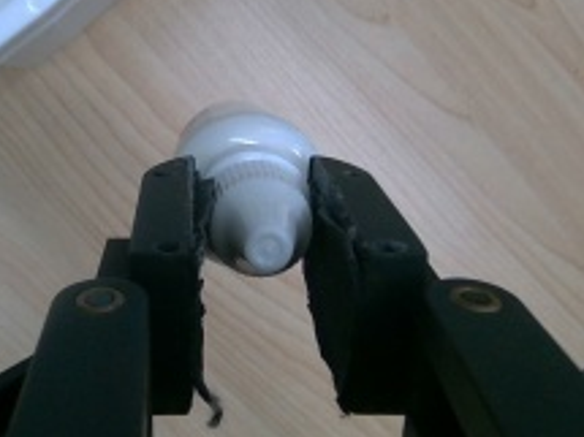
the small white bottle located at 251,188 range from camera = 10.3 cm
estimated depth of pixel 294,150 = 12.5 cm
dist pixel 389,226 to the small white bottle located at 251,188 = 2.6 cm
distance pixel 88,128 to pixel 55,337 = 21.2 cm
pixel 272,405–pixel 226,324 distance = 4.9 cm
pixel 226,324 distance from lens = 29.0 cm
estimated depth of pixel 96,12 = 24.2 cm
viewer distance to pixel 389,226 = 8.8 cm
